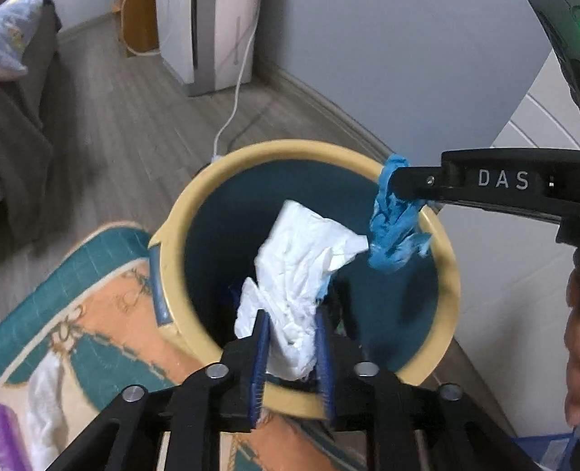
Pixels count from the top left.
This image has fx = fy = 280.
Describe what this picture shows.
A gripper holds a crumpled blue item near a round bin with a pale yellow rim and crumpled white material inside, beside a patterned green and tan surface.

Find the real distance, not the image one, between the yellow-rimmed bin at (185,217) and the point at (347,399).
19.0 cm

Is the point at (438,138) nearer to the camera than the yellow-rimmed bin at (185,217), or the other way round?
the yellow-rimmed bin at (185,217)

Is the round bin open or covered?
Open

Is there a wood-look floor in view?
Yes, a greyish wood-look floor is visible.

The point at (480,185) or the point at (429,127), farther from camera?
the point at (429,127)

